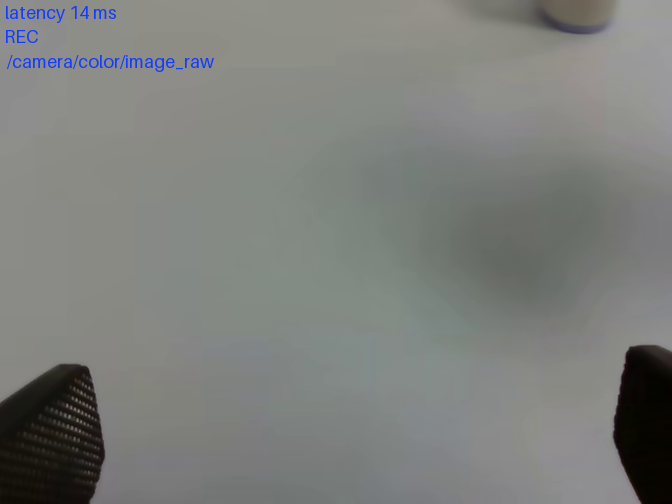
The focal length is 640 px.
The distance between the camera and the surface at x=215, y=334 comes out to 0.385 m.
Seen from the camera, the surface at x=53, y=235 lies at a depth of 0.419 m.
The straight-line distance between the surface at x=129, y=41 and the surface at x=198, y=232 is 0.199 m.
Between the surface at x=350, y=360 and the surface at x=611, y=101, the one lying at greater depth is the surface at x=611, y=101.
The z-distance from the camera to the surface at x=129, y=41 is 0.519 m.
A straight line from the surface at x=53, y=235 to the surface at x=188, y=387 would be 0.143 m long.
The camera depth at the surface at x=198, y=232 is 0.423 m.
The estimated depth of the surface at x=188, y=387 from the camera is 0.367 m.
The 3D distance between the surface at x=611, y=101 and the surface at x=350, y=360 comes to 0.292 m.
